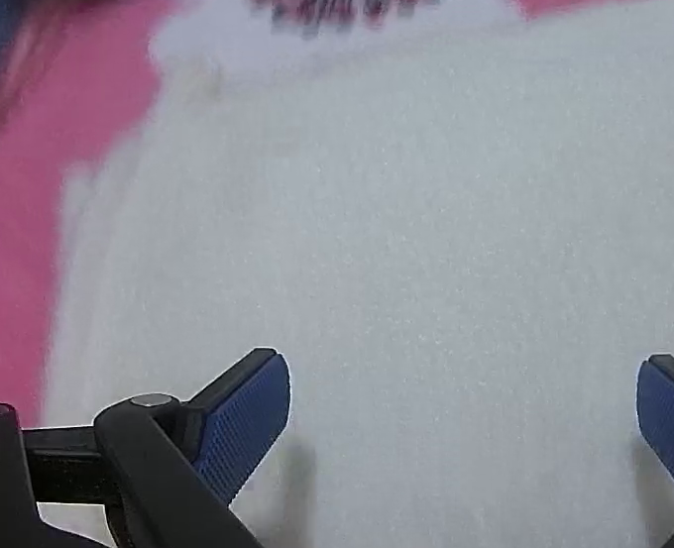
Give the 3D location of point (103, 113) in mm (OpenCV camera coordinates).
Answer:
(-117, -76, 350)

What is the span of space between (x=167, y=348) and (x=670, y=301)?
0.142 metres

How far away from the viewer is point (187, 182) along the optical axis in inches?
9.94

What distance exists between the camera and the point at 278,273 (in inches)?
9.02

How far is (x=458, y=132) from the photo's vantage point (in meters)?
0.263

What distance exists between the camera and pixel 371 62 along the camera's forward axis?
307mm

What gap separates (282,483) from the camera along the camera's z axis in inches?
7.08

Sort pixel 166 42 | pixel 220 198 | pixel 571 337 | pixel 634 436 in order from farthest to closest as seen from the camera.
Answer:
pixel 166 42 → pixel 220 198 → pixel 571 337 → pixel 634 436

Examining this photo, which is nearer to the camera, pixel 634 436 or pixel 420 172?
pixel 634 436

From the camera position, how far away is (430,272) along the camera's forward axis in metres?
0.221

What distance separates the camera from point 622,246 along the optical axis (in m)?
0.214

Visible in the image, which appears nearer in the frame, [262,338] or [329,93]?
[262,338]

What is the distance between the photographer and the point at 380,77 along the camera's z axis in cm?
29.7

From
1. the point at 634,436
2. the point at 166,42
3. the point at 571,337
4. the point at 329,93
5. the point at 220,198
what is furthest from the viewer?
the point at 166,42

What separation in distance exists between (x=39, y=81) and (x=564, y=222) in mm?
302

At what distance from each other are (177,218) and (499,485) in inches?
5.20

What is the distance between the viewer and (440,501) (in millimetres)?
170

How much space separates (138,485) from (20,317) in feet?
0.666

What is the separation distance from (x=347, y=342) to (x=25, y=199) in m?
0.183

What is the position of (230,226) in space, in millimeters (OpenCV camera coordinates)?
(-35, -15, 242)

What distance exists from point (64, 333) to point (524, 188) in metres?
0.150

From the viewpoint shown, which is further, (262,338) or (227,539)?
(262,338)

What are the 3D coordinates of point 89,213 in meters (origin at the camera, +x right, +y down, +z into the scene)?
(-0.081, -0.018, 0.232)
